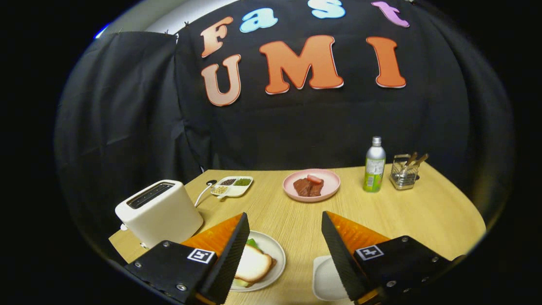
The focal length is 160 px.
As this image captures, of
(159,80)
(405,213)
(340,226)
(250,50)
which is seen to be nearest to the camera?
(340,226)

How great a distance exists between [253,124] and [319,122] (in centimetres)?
34.9

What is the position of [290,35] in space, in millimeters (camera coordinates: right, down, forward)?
(78, -654, 572)

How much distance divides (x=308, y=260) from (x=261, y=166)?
70.8 centimetres

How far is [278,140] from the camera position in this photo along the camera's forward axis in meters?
0.820

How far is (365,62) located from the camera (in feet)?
1.641

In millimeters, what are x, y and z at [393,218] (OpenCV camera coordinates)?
(305, 197, 285)

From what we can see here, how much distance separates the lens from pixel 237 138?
0.940 meters

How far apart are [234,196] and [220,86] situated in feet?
2.372

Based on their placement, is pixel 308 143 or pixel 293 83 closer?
pixel 293 83

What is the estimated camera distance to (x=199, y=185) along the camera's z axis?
2.317ft

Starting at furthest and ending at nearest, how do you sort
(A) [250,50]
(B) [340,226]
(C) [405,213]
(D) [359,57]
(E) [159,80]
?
1. (E) [159,80]
2. (A) [250,50]
3. (D) [359,57]
4. (C) [405,213]
5. (B) [340,226]

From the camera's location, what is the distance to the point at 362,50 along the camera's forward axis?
1.571 ft

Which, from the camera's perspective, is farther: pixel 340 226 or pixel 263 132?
pixel 263 132

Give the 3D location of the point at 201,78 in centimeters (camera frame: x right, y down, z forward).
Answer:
(-47.8, -56.0, 89.1)

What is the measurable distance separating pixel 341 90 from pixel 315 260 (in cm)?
70.1

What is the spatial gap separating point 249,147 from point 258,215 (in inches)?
21.56

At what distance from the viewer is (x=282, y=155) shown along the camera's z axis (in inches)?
33.02

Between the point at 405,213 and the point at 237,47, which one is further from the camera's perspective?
the point at 237,47

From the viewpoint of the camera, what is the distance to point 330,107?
64.8 cm

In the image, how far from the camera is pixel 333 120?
0.664m

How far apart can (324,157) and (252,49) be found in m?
0.752

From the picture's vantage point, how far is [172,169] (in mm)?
989
